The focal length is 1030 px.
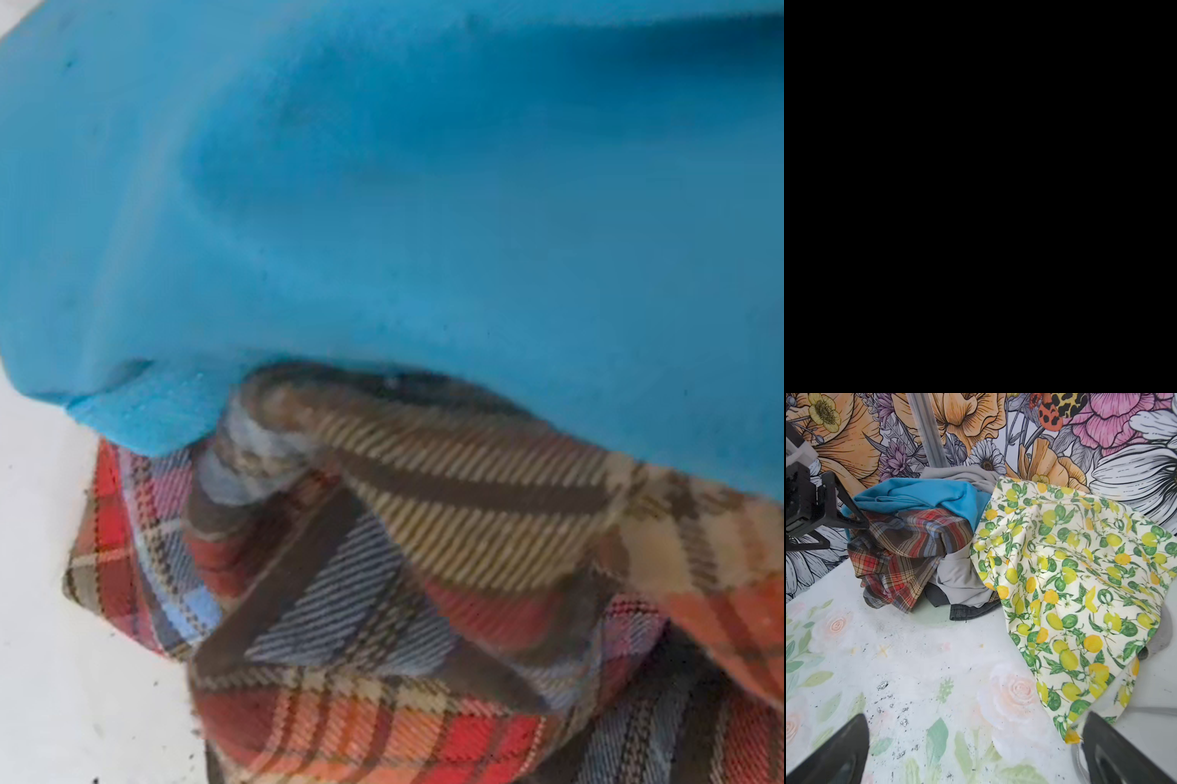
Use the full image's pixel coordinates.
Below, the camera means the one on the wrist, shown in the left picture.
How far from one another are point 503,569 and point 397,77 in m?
0.04

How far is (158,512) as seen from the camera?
191 millimetres

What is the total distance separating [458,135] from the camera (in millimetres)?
85

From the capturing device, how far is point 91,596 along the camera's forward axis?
22.5cm

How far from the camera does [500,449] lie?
0.09 meters

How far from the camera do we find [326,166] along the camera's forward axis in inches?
3.36

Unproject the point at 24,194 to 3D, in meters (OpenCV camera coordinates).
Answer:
(-0.048, -0.025, 0.159)

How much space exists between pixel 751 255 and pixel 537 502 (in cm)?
2.6

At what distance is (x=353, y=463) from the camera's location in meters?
0.09

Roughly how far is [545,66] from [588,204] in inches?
0.49

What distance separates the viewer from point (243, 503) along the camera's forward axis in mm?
127

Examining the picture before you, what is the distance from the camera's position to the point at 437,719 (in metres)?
0.15

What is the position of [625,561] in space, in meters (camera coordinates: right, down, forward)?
(0.022, 0.015, 0.093)
